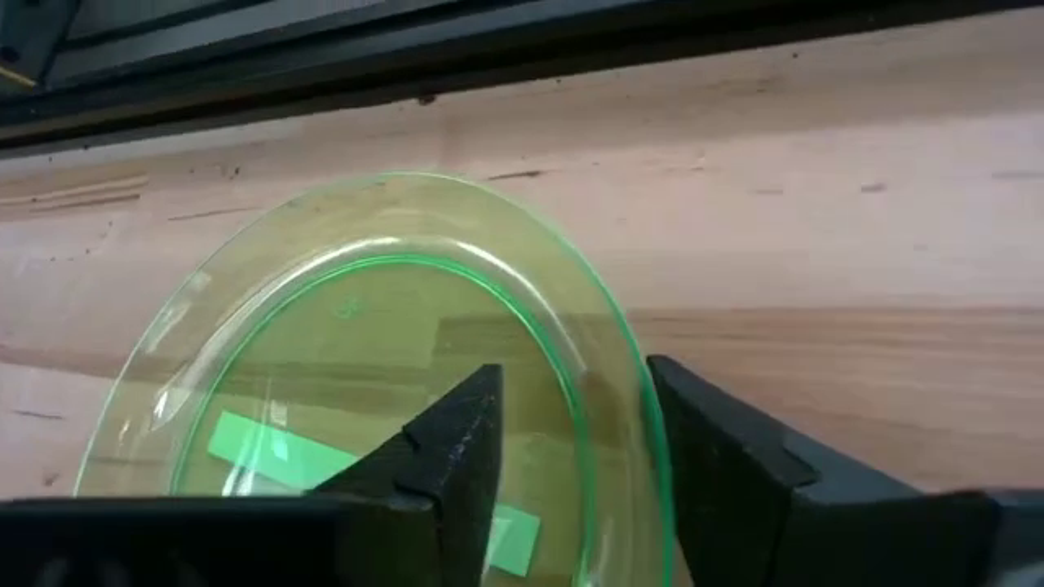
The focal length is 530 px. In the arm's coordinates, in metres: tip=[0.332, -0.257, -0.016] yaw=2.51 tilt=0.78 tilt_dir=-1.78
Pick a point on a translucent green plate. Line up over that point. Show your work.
Translucent green plate: pixel (397, 282)
Going straight down, the gripper lands at: (584, 385)
Error right in the image ~ -0.044 m
Error up in the image ~ 0.026 m
Image right, in the arm's axes = (cos(yaw), sin(yaw)) = (cos(2.51), sin(2.51)) = (-0.807, 0.590)
Image up, in the arm's axes = (-sin(yaw), cos(yaw)) = (-0.590, -0.807)
Move = error right * image right + error up * image up = -0.044 * (-0.807, 0.590) + 0.026 * (-0.590, -0.807) = (0.020, -0.047) m
Goal = tip + move = (0.332, -0.257) + (0.020, -0.047) = (0.352, -0.304) m
Length of the move = sqrt(0.020**2 + (-0.047)**2) = 0.051 m
Lined up already (within 0.02 m)? 0.051 >= 0.02, so no
